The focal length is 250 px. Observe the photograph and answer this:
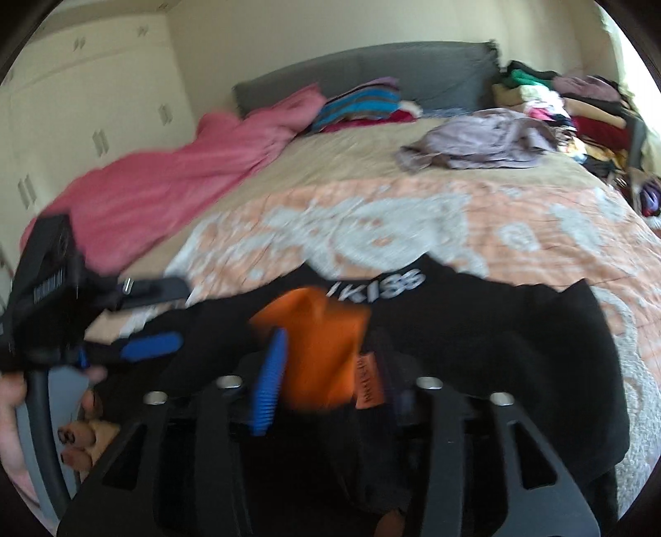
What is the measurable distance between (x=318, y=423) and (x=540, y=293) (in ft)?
0.695

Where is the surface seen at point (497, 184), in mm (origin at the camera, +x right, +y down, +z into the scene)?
(337, -173, 403)

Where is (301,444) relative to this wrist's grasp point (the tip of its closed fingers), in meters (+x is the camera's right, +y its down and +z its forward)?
(-0.018, 0.070, 0.000)

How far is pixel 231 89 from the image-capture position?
1849mm

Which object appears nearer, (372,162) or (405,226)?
(405,226)

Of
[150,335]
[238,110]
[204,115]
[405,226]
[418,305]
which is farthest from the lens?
[238,110]

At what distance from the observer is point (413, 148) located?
63.4 centimetres

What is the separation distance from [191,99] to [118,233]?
8.142ft

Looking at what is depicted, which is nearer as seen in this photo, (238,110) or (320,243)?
(320,243)

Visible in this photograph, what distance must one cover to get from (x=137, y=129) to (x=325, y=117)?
1.734 m

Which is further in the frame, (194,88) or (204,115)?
(194,88)

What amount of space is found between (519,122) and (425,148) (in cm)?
33.5

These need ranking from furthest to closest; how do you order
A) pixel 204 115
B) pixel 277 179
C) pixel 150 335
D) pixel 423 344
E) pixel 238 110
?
pixel 238 110 → pixel 204 115 → pixel 277 179 → pixel 150 335 → pixel 423 344

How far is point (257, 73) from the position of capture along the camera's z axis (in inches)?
67.50

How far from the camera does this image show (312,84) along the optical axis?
1.554 metres

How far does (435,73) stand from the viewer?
1238 millimetres

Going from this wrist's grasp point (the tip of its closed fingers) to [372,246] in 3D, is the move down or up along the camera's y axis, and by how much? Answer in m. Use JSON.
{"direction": "up", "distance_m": 0.067}

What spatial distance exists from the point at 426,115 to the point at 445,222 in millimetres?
1459

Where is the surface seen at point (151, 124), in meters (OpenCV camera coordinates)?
(-1.682, -1.393, 1.660)

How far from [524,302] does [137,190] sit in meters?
0.820

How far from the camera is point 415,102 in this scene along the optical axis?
140.2cm

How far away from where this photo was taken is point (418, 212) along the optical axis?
0.358 metres

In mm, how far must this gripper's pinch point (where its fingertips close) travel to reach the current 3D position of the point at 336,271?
169

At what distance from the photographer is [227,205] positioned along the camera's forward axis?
66.9 centimetres

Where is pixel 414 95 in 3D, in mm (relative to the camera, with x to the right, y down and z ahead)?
(598, -1224, 1377)

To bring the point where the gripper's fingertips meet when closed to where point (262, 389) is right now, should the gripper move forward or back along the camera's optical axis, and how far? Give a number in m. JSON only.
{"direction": "back", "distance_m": 0.053}

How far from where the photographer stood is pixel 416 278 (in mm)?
232
